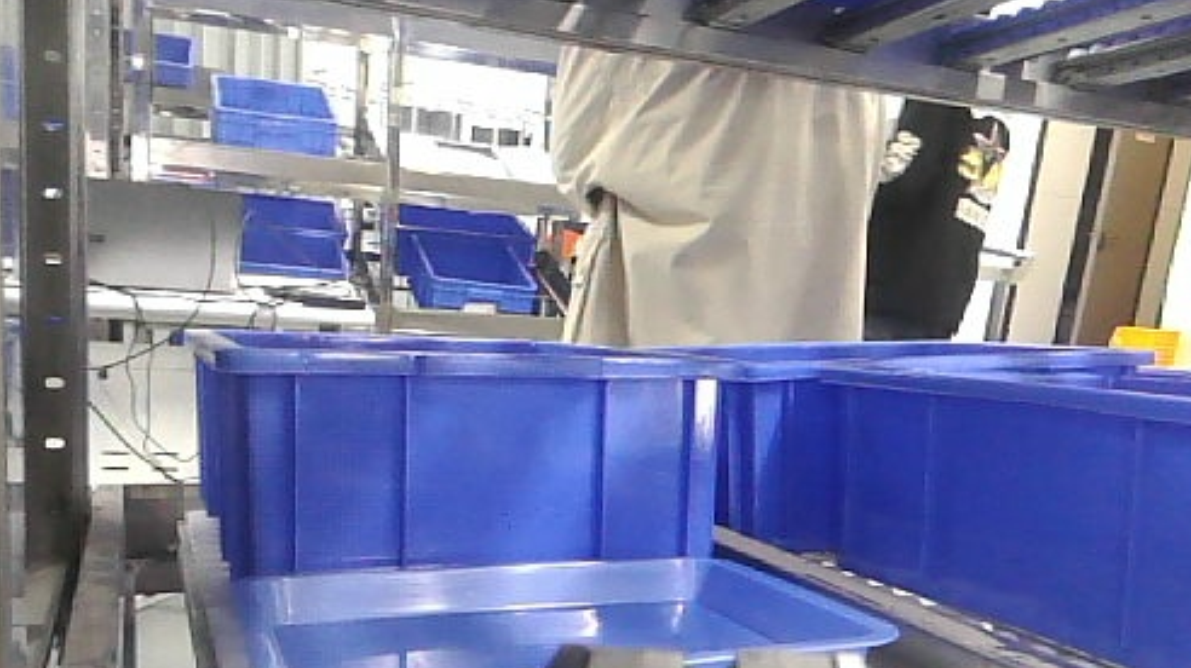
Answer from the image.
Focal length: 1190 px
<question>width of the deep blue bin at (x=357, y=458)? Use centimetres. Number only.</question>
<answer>13.6</answer>
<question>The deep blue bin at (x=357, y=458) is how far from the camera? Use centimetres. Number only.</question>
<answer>74.9</answer>
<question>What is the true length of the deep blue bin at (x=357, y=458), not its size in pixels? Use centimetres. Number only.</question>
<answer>33.1</answer>
